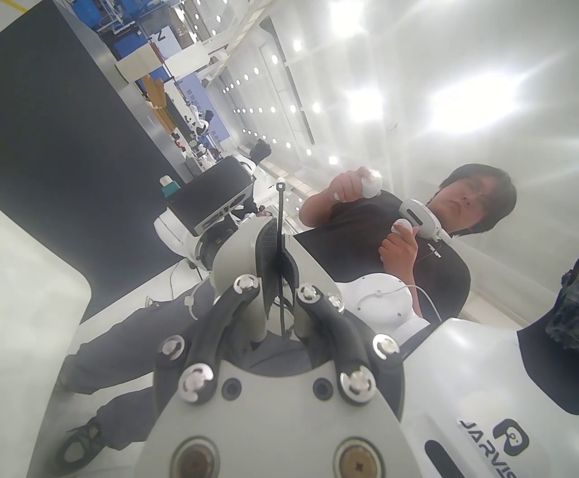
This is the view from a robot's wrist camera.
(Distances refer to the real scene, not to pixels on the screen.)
So how far is pixel 137,182 from pixel 220,137? Answer: 6.50m
So how far is pixel 473,142 from pixel 202,43? Answer: 6.67m
So how far is pixel 218,44 from pixel 336,163? Answer: 4.56m
Along the viewing direction, how far away is pixel 202,43? Answer: 5.44m
What's the camera's distance to pixel 137,182? Answer: 0.62m
Say the depth of pixel 359,94. Answer: 4.46m
